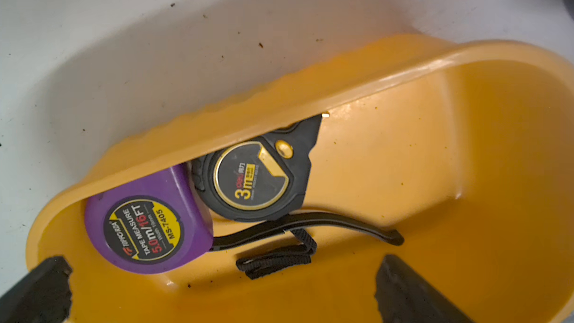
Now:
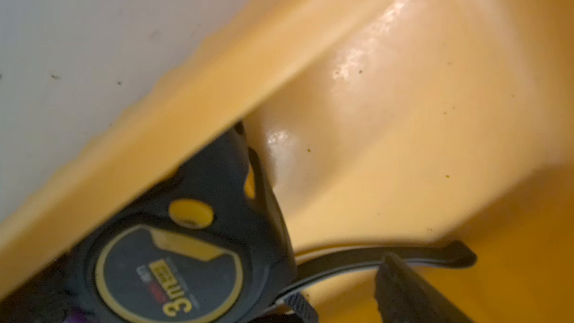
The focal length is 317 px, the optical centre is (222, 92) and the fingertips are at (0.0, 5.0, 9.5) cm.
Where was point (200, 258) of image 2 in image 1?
[271, 173]
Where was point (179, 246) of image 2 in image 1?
[267, 162]
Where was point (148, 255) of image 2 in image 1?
[250, 159]
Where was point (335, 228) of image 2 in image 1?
[332, 198]
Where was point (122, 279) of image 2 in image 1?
[229, 165]
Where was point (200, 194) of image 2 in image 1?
[290, 142]
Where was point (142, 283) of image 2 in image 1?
[236, 172]
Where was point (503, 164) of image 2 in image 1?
[431, 188]
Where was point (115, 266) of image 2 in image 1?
[231, 157]
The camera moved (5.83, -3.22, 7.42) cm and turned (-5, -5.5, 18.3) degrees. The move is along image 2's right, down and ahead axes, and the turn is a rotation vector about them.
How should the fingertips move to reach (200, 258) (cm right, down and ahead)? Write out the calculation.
Match in image 1: (271, 173)
Lens distortion: small
Without the rotation = (271, 173) rotated by (5, 5.5, -18.3) degrees = (320, 122)
Disparity in y = 122 - 258 = -136 px
Pixels from centre = 122 - 92 = 30 px
Depth = (focal length · move down - pixels from centre · move ahead) / disparity = (317 · (-3.22) - 30 · 7.42) / (-136) = (-1020.74 - 222.6) / (-136) = -1243.34 / (-136) = 9.1 cm
Right of the camera ≈ -0.6 cm
Down from the camera ≈ 4.5 cm
Offset = (right, down, depth) - fingertips = (-0.6, 4.5, 9.1) - (0.0, 5.0, 9.5) = (-0.6, -0.5, -0.4) cm
If I closed now, would that point be between the fingertips? yes
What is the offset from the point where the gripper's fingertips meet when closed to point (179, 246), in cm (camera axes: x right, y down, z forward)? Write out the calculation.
Match in image 1: (267, 162)
Lens distortion: small
Without the rotation = (267, 162) rotated by (5, 5.5, -18.3) degrees = (313, 113)
Disparity in x = 313 - 179 = 134 px
Pixels from centre = 313 - 222 = 91 px
Depth = (focal length · move right - pixels from centre · move ahead) / disparity = (317 · 5.83 - 91 · 7.42) / 134 = (1848.11 - 675.22) / 134 = 1172.89 / 134 = 8.8 cm
Right of the camera ≈ -1.2 cm
Down from the camera ≈ 4.0 cm
Offset = (right, down, depth) - fingertips = (-1.2, 4.0, 8.8) - (0.0, 5.0, 9.5) = (-1.2, -1.0, -0.7) cm
If I closed now, would that point be between the fingertips? maybe
